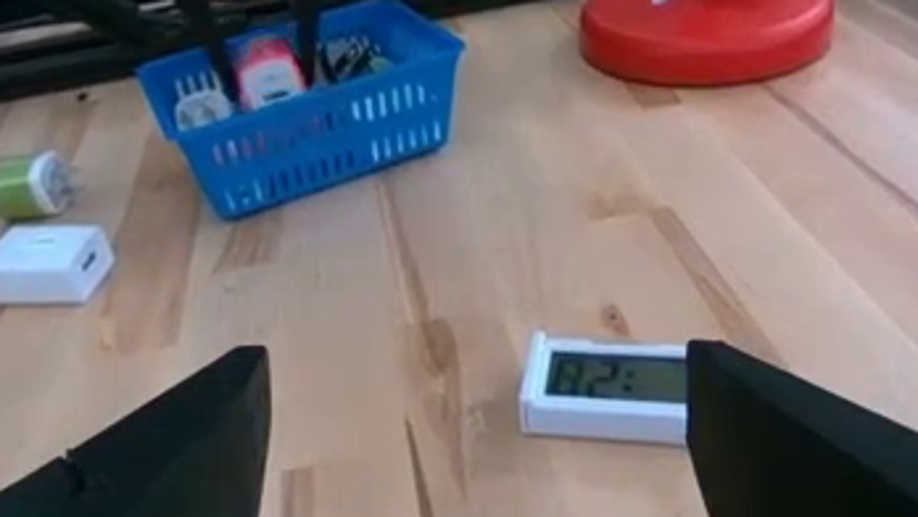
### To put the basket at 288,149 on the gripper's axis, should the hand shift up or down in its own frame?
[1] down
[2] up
1

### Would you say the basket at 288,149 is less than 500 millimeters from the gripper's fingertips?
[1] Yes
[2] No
1

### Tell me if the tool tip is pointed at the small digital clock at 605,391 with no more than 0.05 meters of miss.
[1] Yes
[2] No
2

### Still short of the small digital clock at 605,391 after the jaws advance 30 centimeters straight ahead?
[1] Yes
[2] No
2

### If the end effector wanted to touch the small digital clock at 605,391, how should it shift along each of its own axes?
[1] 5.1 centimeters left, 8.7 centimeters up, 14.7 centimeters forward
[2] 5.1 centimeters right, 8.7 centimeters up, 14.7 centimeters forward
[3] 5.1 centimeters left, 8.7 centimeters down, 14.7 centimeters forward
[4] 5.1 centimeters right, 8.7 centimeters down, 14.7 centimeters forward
4

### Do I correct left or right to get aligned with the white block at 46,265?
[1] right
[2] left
2

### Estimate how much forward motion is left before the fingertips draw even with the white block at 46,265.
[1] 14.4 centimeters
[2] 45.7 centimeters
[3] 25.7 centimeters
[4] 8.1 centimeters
3

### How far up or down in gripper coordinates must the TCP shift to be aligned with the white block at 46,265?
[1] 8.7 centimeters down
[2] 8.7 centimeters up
1

